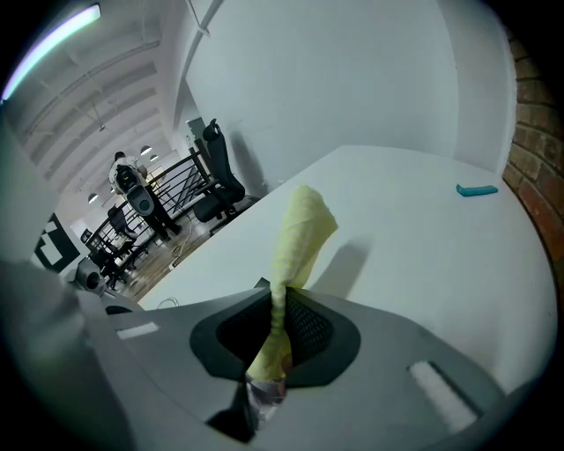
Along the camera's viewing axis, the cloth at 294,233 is 11 centimetres out.
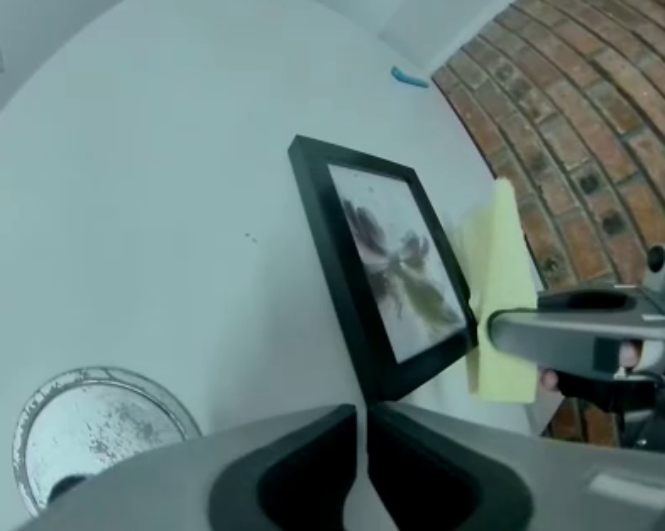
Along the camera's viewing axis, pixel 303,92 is 19 centimetres out.
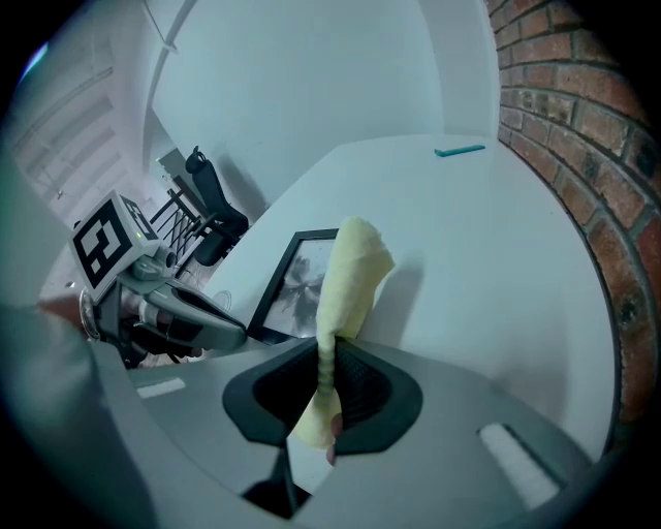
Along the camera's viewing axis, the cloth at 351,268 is 11 centimetres out.
